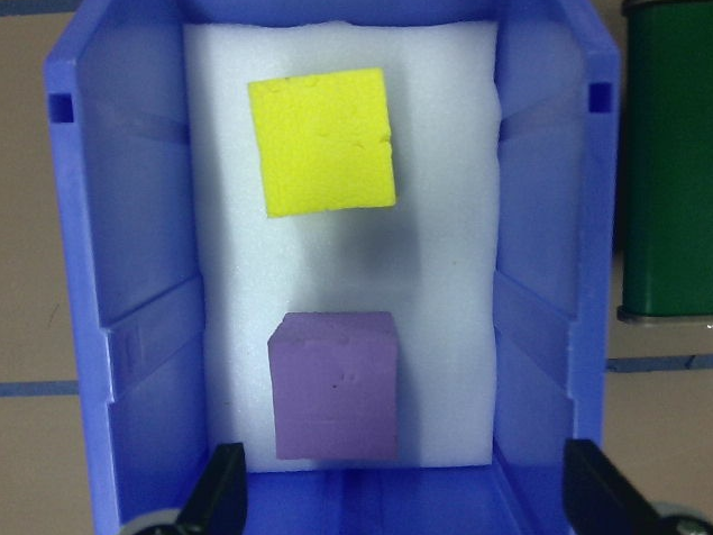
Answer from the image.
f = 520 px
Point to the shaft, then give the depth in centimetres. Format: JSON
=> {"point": null, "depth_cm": null}
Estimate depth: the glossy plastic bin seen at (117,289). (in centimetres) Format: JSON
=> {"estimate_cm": 20.0}
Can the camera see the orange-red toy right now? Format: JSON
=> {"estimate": false}
